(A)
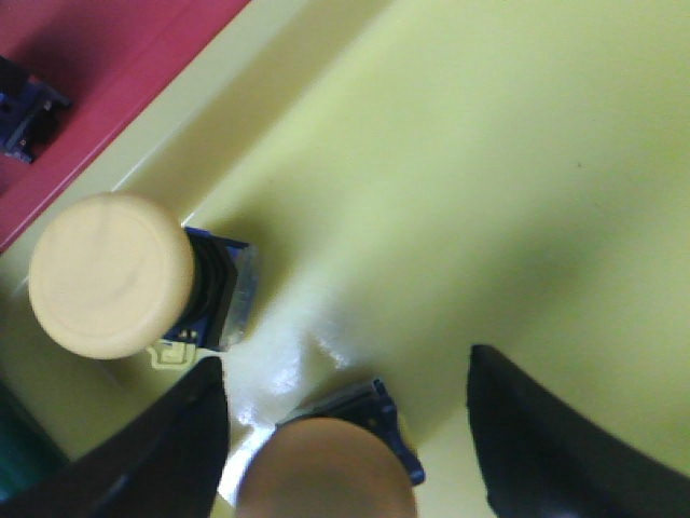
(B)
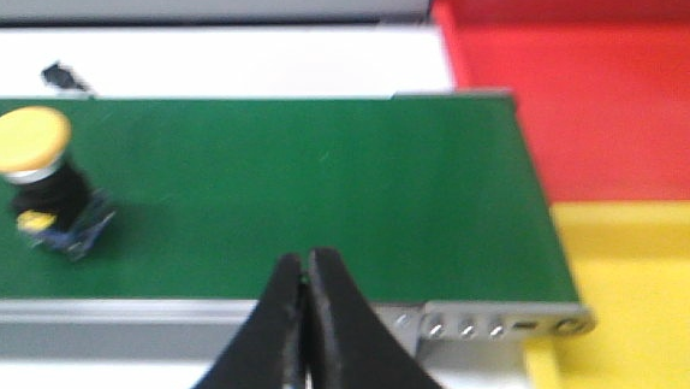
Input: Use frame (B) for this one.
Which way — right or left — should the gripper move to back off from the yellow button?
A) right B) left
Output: A
